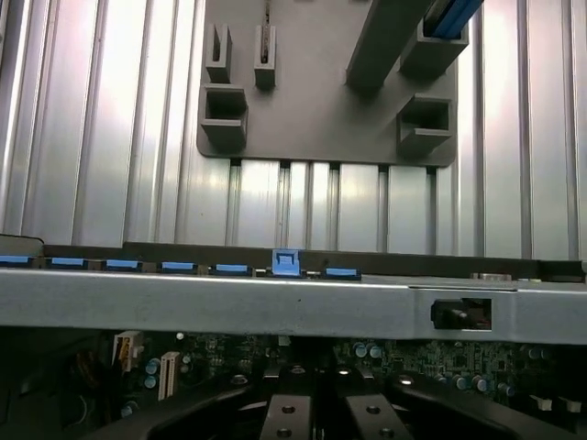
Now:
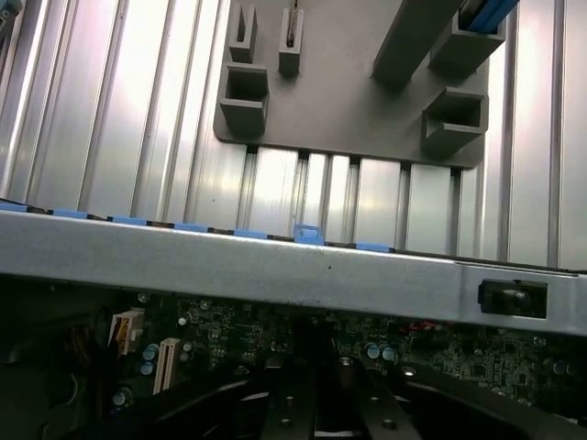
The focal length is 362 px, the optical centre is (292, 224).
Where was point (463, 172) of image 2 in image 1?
[438, 170]
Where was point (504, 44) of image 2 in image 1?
[471, 41]
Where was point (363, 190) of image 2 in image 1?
[344, 192]
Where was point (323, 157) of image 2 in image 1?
[304, 164]
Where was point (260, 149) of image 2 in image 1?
[244, 162]
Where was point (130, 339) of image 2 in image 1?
[132, 356]
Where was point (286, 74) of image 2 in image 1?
[263, 88]
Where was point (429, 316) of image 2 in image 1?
[389, 336]
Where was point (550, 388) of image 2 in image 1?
[527, 369]
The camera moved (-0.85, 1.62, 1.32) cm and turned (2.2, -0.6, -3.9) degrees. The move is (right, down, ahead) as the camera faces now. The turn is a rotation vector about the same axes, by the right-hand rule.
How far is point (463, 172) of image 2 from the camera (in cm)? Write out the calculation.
In image 1: (438, 170)
Lens distortion: small
Corrected for the turn = (438, 170) rotated by (-2.2, 0.6, 3.9) degrees = (445, 194)
Parallax in y = 194 - 172 = 22 px
Pixels from centre = 194 - 224 = -30 px
Depth = (focal length * move down - pixels from centre * move ahead) / parallax = (362 * 1.62 - (-30) * 1.32) / 22 = (586.44 - (-39.6)) / 22 = 626.04 / 22 = 28.5 cm
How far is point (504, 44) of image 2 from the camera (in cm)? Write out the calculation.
In image 1: (471, 41)
Lens distortion: small
Corrected for the turn = (471, 41) rotated by (-2.2, 0.6, 3.9) degrees = (484, 70)
Parallax in y = 70 - 44 = 26 px
Pixels from centre = 70 - 224 = -154 px
Depth = (focal length * move down - pixels from centre * move ahead) / parallax = (362 * 1.62 - (-154) * 1.32) / 26 = (586.44 - (-203.28)) / 26 = 789.72 / 26 = 30.4 cm
